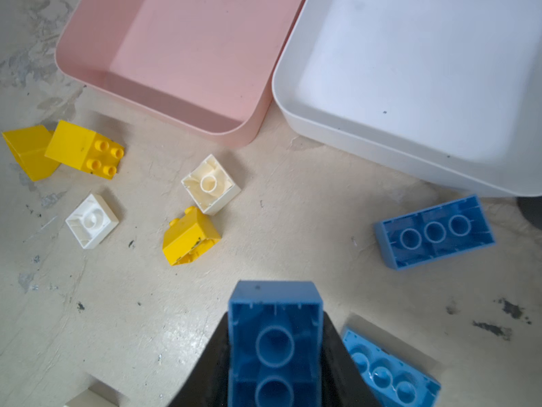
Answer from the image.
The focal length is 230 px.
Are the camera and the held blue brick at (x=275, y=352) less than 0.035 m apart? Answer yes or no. No.
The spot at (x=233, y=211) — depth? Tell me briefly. Looks like 0.19 m.
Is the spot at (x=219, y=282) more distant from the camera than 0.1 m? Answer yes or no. Yes.
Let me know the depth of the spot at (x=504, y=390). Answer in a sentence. The depth is 0.15 m.
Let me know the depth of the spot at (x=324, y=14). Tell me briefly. Roughly 0.20 m from the viewpoint.
